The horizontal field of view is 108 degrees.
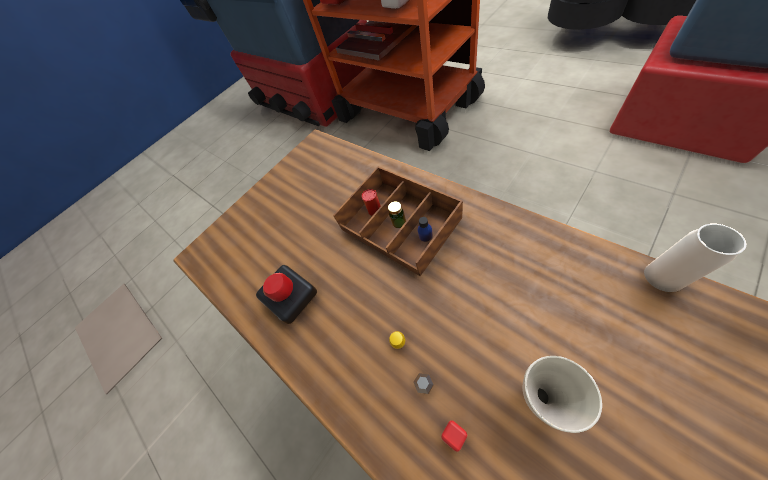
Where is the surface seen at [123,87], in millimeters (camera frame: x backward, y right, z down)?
(-2827, -2604, -1525)

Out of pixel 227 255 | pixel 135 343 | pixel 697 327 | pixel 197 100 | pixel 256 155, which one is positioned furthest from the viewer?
pixel 197 100

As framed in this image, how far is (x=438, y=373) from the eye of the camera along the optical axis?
0.63 m

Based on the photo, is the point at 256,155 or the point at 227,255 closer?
the point at 227,255

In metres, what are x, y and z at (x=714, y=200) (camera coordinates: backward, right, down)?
(-1.544, 1.804, -0.216)

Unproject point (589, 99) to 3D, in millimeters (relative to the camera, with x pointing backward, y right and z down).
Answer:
(-2132, 1549, -1059)

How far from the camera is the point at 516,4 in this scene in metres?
3.10

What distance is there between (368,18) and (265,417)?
7.684 feet

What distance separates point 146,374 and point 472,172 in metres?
2.47

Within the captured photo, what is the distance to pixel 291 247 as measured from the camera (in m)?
0.91

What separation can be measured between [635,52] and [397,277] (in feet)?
9.81

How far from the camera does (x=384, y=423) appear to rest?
60.4cm

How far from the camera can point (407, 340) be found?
68.2 centimetres

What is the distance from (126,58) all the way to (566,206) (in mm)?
4076

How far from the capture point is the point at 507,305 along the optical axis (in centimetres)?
67.5

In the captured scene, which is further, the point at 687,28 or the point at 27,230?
the point at 27,230

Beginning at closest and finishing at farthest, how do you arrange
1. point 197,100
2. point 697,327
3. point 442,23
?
point 697,327
point 442,23
point 197,100

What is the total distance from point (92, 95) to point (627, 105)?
4.40 metres

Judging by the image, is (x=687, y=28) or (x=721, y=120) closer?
(x=687, y=28)

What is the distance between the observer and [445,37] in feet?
6.48

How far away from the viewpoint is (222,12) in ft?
7.61

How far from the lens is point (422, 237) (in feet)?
2.57

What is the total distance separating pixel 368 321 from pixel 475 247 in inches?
13.71
